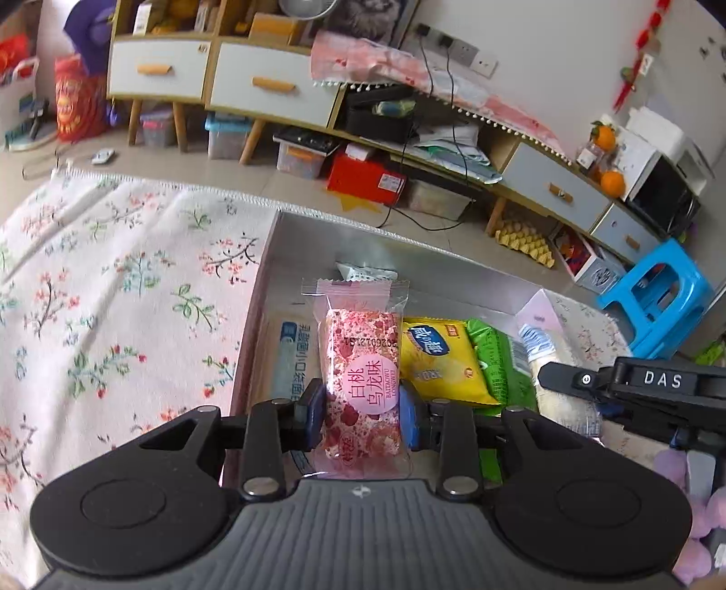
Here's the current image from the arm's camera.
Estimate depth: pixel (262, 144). From where the picture was taken, pixel (262, 144) is about 961 millimeters away.
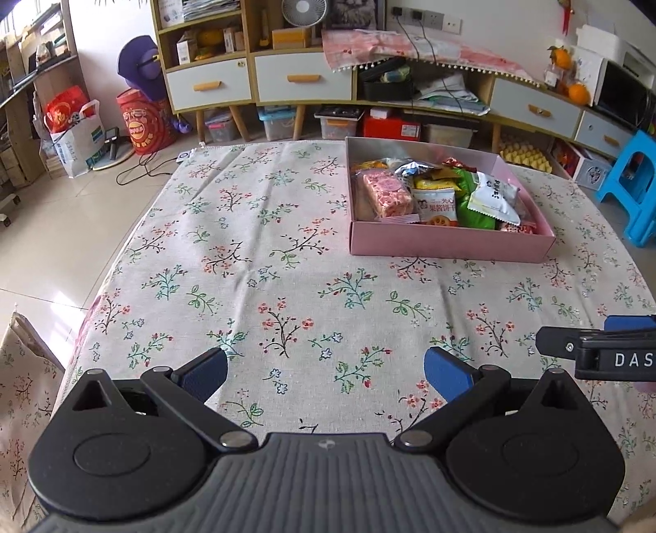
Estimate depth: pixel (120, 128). From where the picture was taken, pixel (120, 128) is about 1219 millimeters away.
